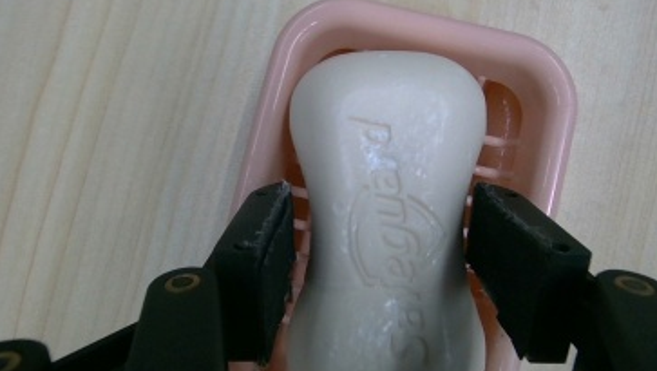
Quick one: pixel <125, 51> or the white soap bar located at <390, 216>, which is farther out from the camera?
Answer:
pixel <125, 51>
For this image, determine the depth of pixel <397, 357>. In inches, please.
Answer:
3.0 inches
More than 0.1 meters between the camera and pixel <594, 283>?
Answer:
nope
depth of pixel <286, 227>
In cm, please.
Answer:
8.6 centimeters
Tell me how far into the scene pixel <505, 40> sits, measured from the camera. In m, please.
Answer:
0.103 meters
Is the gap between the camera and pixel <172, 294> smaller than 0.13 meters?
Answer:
yep
